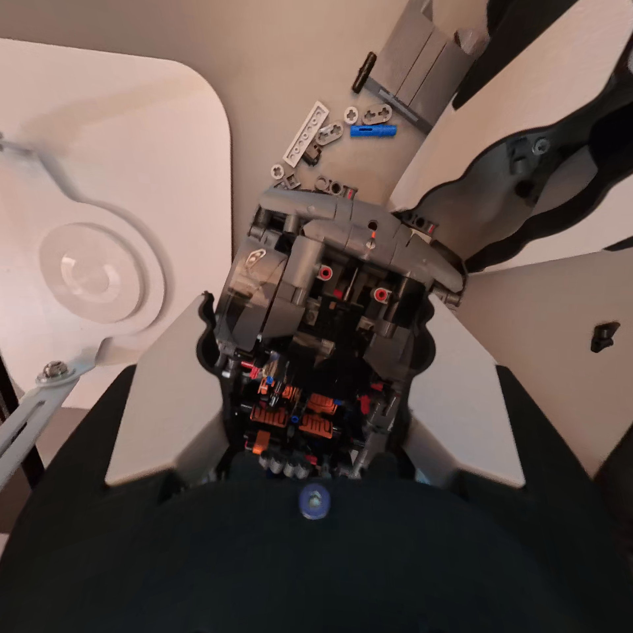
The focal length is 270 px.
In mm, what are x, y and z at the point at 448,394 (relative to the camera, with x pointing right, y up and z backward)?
(37, -22, -74)

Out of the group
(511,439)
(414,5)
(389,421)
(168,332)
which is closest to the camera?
(511,439)

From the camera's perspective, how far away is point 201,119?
0.14 m

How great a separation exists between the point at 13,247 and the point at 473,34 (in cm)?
28.1

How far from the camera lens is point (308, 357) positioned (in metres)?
0.15

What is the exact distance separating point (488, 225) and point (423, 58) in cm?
9.3

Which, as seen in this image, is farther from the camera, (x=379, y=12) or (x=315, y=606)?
(x=379, y=12)

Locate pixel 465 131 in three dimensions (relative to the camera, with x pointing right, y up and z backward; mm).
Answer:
(55, 69, -98)

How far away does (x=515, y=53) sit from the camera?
0.08 meters

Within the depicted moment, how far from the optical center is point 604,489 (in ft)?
0.76

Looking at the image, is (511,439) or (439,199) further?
(439,199)

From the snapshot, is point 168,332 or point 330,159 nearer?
point 168,332

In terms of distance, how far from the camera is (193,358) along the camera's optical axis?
0.283ft

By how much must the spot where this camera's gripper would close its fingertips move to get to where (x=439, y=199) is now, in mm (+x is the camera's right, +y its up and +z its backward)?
(73, 53, -5)

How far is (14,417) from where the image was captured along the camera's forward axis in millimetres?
149

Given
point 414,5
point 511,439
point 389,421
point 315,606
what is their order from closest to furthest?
point 315,606 < point 511,439 < point 414,5 < point 389,421

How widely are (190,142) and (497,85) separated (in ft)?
0.47

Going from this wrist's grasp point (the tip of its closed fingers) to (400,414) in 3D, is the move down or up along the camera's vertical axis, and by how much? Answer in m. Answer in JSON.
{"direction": "down", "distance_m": 0.043}

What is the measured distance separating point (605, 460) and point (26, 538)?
36.6 centimetres

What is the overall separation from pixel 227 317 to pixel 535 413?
0.409 ft

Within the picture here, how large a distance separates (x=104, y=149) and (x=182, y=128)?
0.05 metres

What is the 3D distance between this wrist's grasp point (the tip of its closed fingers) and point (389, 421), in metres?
0.10

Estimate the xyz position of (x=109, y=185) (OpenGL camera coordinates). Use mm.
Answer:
(-119, 76, -153)

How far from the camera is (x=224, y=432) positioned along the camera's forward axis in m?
0.07

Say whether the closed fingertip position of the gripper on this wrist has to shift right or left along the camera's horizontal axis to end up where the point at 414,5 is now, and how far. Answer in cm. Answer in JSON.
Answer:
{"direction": "right", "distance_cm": 4.4}

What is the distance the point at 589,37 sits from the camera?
0.07 meters

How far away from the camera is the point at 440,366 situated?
8.3cm
